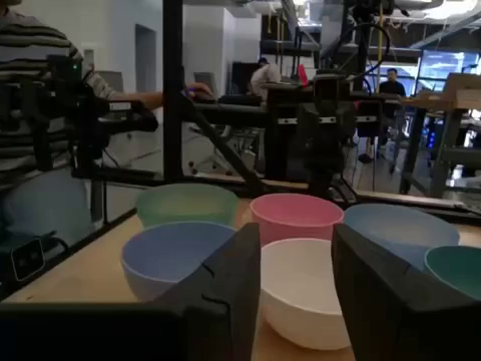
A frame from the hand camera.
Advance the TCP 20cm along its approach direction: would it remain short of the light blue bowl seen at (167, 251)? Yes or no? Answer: Yes
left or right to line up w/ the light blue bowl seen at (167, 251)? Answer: left
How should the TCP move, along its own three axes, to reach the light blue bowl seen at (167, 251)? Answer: Left by 13.1cm, then down by 18.0cm, then forward by 27.2cm
